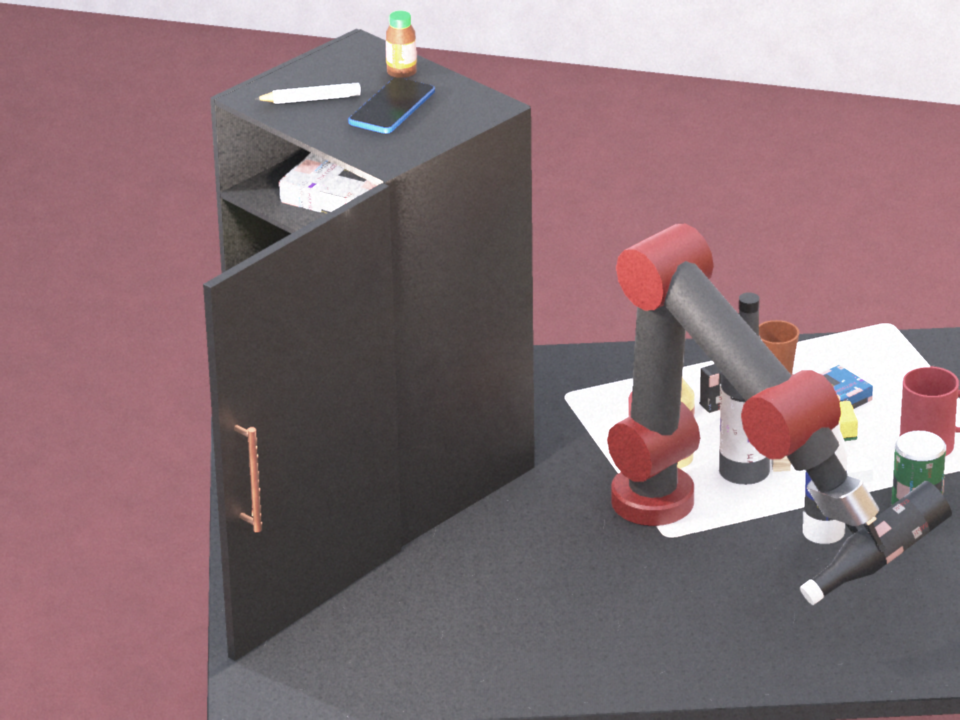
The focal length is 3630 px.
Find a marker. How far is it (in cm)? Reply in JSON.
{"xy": [311, 93], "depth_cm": 509.2}
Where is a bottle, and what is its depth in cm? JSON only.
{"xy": [891, 533], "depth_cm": 495.2}
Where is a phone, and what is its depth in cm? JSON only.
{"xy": [391, 105], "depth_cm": 506.9}
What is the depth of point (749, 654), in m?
5.011
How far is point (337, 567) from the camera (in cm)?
511.8
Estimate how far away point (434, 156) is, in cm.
496.1
